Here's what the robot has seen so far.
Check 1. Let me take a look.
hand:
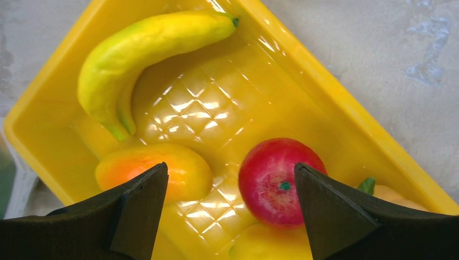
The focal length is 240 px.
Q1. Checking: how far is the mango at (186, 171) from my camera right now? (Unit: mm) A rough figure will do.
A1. 208

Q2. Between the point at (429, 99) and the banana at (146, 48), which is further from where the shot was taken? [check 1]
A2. point at (429, 99)

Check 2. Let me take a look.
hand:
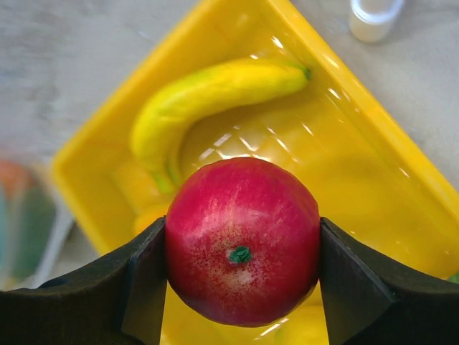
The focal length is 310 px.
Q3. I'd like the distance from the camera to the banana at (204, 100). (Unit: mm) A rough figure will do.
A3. 229

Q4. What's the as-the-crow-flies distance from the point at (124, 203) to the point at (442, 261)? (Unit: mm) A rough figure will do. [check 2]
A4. 292

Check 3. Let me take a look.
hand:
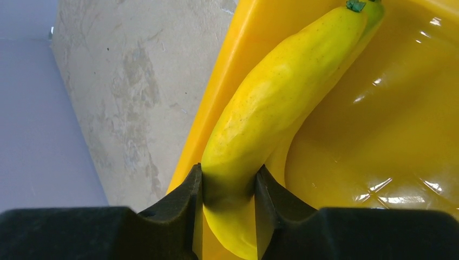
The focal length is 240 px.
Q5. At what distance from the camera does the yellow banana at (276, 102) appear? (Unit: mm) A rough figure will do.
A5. 100

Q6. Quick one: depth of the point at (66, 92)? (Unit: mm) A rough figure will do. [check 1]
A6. 231

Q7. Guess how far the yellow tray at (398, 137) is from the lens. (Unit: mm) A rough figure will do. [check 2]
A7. 191

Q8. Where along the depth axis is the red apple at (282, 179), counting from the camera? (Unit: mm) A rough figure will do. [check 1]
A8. 168

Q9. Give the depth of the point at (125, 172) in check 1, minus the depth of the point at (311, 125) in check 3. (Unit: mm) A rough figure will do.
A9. 50

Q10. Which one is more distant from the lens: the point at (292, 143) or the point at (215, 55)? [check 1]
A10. point at (215, 55)

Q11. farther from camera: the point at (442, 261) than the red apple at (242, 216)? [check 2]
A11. Yep

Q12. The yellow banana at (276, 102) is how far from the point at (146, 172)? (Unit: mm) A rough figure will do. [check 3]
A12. 316

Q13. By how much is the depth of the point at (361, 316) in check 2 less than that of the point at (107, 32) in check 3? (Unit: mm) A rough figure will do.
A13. 256

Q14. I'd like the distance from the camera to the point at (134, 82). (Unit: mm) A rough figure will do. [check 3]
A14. 322

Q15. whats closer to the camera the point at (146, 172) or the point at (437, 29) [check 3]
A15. point at (437, 29)

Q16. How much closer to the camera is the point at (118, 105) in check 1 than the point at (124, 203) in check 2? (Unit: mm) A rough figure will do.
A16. 96

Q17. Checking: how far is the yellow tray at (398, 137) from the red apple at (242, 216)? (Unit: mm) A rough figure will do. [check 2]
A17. 133

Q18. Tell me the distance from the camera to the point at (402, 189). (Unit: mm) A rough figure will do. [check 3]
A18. 134

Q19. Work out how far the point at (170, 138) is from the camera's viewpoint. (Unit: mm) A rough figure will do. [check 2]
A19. 253

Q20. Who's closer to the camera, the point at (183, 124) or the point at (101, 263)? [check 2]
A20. point at (101, 263)

